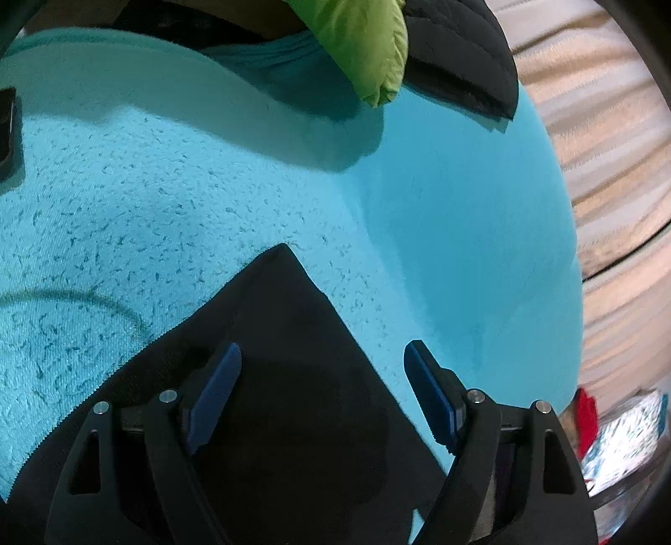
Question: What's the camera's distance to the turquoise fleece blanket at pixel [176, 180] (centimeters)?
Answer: Roughly 14.3 centimeters.

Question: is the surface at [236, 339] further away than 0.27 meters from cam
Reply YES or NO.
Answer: NO

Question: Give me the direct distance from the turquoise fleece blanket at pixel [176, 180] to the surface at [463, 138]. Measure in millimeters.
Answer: I get 457 millimeters.

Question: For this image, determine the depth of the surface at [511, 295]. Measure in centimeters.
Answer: Estimated at 47.7 centimeters.

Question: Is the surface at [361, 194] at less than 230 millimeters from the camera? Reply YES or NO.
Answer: NO

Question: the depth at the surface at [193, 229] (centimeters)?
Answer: 14.5 centimeters or so.

